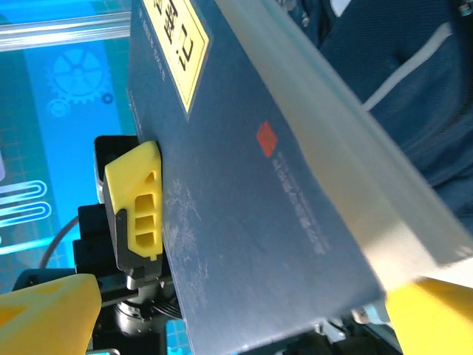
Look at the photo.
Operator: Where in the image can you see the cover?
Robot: (243,192)
